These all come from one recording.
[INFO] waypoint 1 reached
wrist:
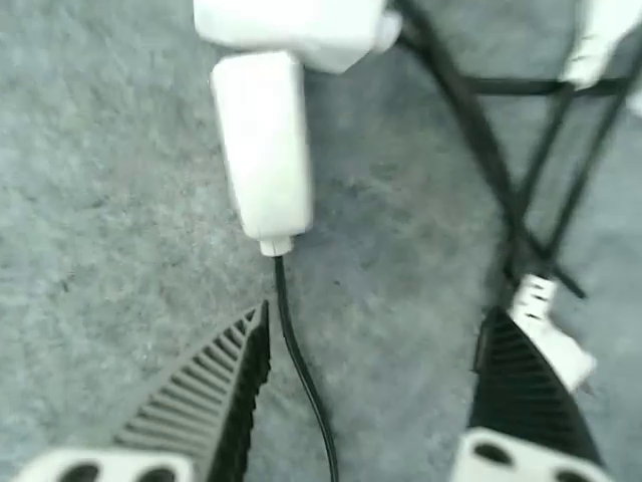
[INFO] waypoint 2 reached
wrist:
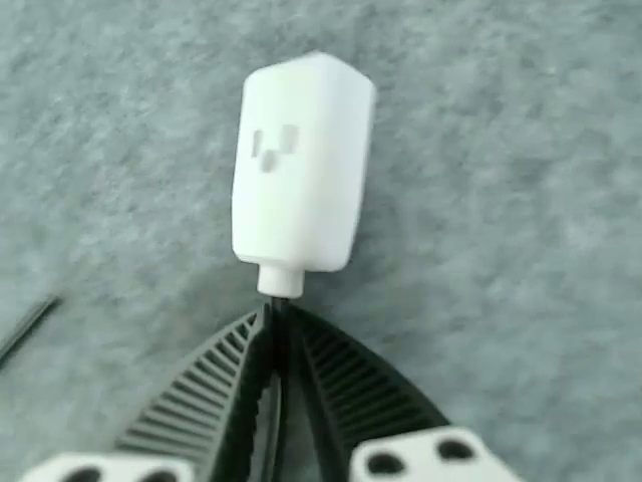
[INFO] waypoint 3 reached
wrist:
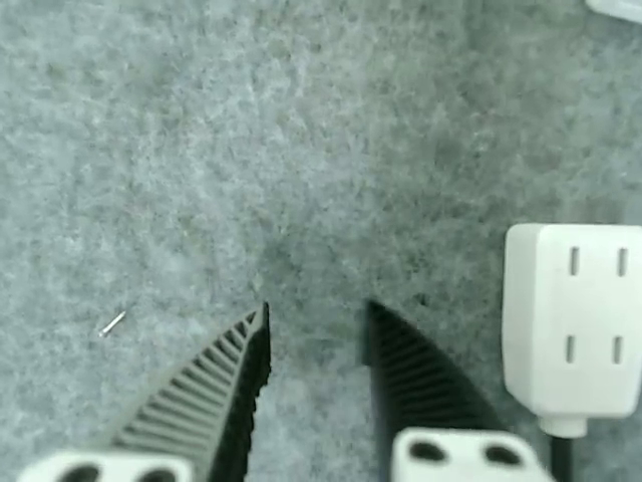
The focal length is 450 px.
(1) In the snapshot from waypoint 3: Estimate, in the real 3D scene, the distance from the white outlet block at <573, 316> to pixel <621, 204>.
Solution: Best guess: 4.2 cm.
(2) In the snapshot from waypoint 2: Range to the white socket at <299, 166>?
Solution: The camera is 10.0 cm from the white socket at <299, 166>.
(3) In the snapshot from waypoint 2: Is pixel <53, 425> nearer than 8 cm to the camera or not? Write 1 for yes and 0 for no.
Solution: 0
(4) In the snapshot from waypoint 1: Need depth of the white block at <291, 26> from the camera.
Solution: Maybe 12.5 cm.
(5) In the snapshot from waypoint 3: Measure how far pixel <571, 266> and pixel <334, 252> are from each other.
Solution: Around 6.1 cm, point to point.
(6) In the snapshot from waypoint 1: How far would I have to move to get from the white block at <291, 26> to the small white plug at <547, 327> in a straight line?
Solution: About 14.2 cm.
